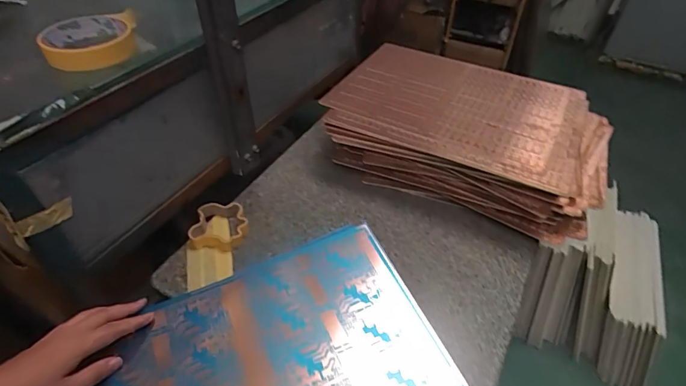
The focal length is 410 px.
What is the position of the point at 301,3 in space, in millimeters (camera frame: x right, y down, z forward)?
(-62, -279, 603)

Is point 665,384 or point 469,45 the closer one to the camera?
point 665,384

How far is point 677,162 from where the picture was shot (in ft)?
5.077

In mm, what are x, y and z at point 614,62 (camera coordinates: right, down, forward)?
(1233, -591, 1858)

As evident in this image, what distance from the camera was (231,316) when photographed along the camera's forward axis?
0.471m

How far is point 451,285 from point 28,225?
44.9 centimetres

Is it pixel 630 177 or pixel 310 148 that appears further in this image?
pixel 630 177

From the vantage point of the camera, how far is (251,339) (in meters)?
0.452

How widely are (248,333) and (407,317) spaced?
0.593ft

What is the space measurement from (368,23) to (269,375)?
1.349 meters

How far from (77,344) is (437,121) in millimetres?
502

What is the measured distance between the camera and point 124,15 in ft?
1.443

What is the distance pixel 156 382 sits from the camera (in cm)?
42.4

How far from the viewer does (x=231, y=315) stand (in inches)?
18.54

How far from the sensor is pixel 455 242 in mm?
557

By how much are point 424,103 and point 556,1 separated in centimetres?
175.3

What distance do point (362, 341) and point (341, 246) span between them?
0.402 ft

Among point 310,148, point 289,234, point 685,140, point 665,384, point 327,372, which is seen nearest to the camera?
point 327,372

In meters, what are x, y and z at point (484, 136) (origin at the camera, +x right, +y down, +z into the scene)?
(0.194, -0.077, 0.560)

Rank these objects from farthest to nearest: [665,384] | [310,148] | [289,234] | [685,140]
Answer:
[685,140] > [665,384] > [310,148] > [289,234]

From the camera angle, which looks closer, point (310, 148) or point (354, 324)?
point (354, 324)

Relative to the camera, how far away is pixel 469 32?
1822 mm

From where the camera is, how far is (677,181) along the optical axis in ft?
4.962
